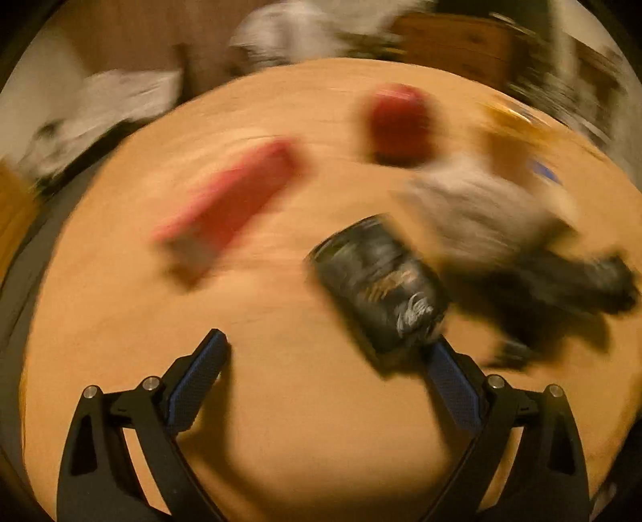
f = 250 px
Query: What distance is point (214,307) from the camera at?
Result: Looks like 13.1 centimetres.
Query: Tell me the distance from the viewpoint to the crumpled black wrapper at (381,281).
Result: Close to 9.3 centimetres.
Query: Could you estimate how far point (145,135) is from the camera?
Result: Maybe 58.2 centimetres.
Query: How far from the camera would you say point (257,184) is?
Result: The depth is 16.7 centimetres.
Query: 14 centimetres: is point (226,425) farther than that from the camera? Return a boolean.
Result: False
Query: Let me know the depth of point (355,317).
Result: The depth is 9.5 centimetres.
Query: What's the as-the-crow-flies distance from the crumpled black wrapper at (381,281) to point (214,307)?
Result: About 9.5 centimetres.
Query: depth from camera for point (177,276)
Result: The camera is 15.1 centimetres from point (177,276).
